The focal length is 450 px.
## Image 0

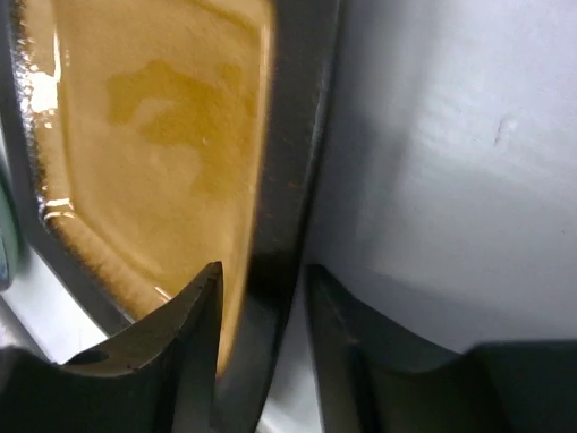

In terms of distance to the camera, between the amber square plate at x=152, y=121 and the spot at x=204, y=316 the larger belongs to the amber square plate at x=152, y=121.
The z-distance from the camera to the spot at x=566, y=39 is 8.8 centimeters.
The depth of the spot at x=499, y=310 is 11.5 centimeters.
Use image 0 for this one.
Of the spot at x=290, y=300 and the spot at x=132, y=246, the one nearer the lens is the spot at x=290, y=300.
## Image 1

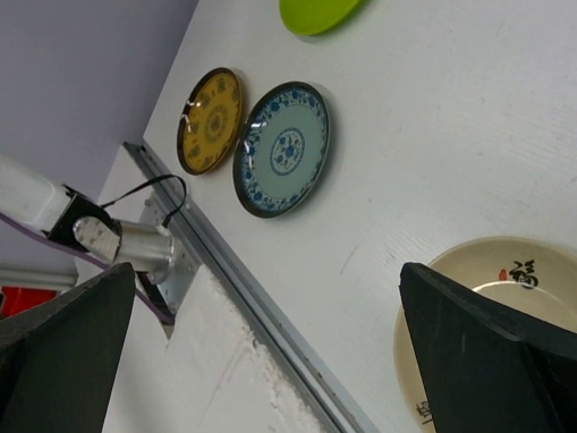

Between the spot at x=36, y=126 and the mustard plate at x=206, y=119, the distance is 32.8 centimeters.
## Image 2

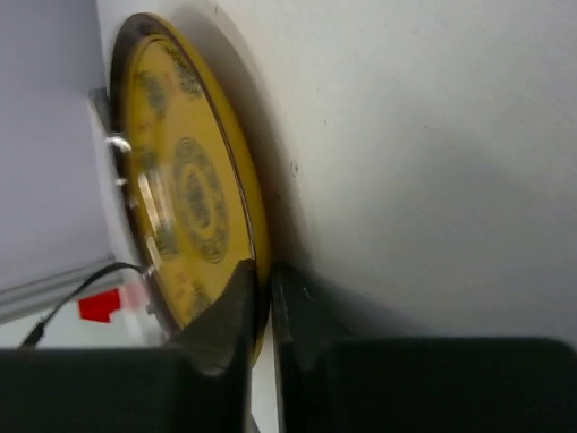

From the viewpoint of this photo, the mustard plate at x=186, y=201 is 20.1 centimeters away.
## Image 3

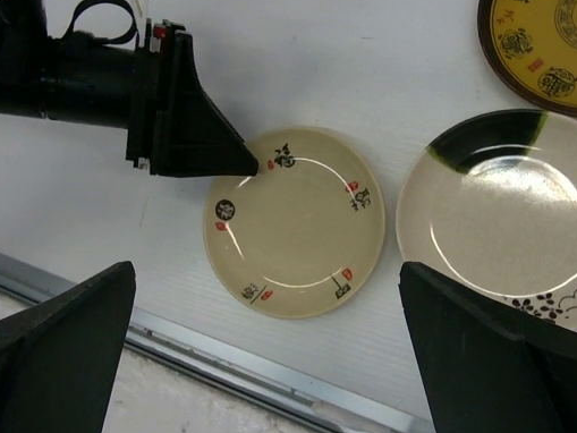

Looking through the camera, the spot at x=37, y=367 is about 8.6 centimeters away.
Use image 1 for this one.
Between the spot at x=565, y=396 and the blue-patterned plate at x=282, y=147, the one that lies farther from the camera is the blue-patterned plate at x=282, y=147.
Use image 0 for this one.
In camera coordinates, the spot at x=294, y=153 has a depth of 11.2 centimeters.
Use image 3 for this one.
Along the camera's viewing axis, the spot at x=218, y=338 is 37.7 centimeters out.
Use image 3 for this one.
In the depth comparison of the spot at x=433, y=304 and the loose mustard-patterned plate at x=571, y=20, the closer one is the spot at x=433, y=304.
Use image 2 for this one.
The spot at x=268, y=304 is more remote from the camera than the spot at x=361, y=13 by 5.5 centimeters.
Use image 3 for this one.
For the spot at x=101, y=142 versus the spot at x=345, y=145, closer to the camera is the spot at x=345, y=145.
